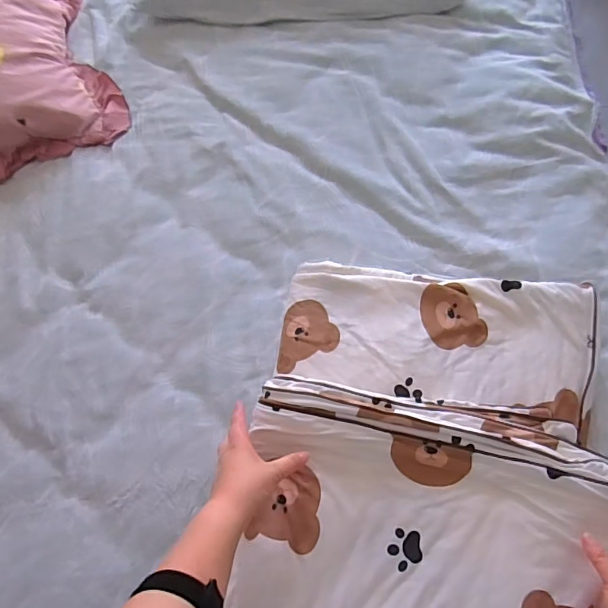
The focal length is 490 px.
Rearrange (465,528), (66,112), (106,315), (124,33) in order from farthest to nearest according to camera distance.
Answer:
(124,33) > (66,112) > (106,315) > (465,528)

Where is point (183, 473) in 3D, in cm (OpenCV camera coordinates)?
(-17.0, 24.9, 72.9)

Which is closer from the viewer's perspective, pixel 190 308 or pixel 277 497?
pixel 277 497

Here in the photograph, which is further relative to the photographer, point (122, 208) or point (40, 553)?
point (122, 208)

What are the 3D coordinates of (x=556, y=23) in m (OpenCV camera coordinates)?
(0.506, -0.555, 0.940)

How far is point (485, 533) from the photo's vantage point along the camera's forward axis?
542mm

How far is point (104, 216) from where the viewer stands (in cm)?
91.0

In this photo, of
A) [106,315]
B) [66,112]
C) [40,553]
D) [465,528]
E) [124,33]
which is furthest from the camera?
[124,33]

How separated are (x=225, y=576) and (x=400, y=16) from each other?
1.03 meters

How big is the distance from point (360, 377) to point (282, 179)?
400 millimetres

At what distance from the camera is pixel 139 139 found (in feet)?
3.21

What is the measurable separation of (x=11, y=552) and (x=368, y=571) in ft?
1.67

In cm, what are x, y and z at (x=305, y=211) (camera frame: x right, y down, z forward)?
(0.8, -15.9, 86.1)

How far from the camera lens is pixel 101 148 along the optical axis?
976 millimetres

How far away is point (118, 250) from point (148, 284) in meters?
0.09

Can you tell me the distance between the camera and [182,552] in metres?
0.43

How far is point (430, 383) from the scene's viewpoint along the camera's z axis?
0.66 metres

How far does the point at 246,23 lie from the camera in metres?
1.04

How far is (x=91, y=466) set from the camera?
756 mm

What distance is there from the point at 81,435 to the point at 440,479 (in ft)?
1.76

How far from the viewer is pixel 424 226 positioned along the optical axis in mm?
817

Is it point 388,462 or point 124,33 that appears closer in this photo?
point 388,462

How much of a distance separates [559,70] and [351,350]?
2.329ft
